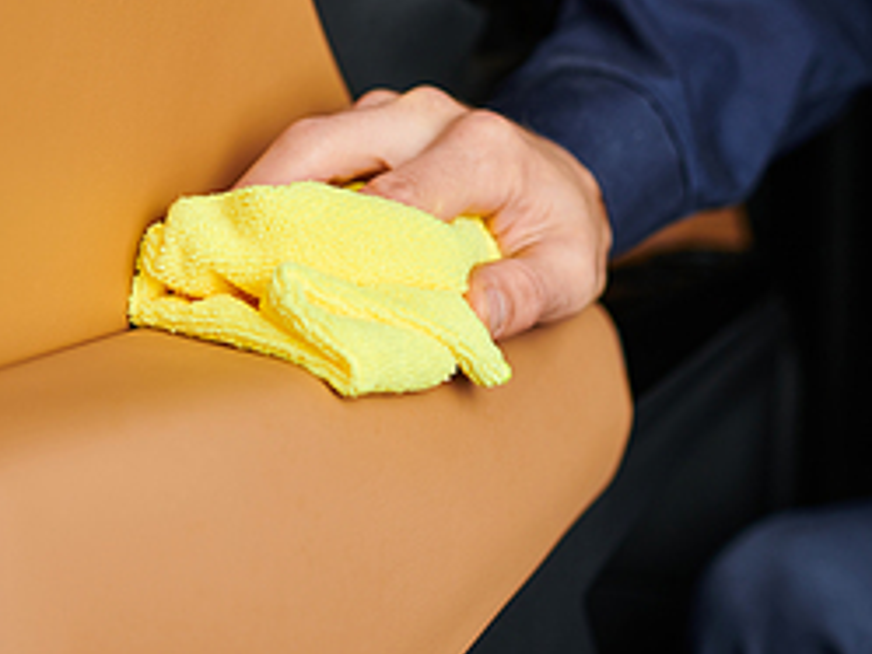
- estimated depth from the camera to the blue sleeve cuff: 549 mm.
